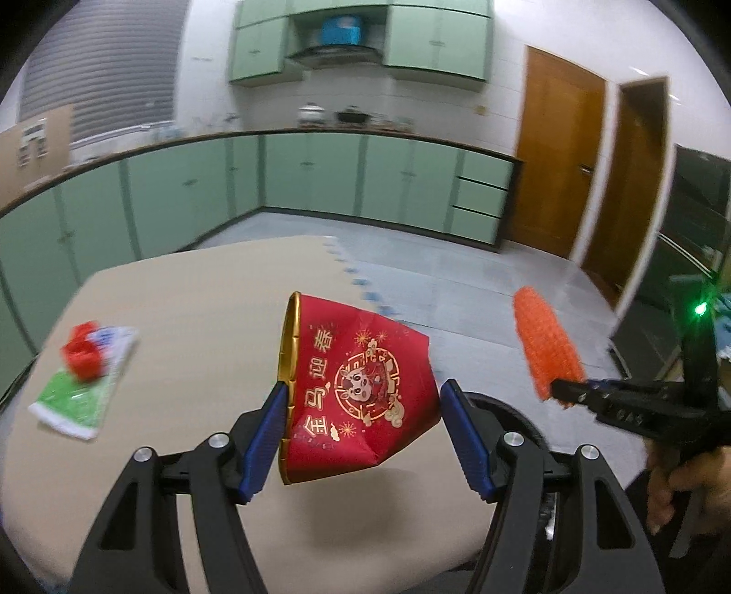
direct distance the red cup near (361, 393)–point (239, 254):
42.8 cm
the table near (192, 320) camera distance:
30.6 cm
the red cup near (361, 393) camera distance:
12.4 cm
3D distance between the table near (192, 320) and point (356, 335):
27.3 cm
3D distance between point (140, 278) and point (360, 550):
50.7 cm
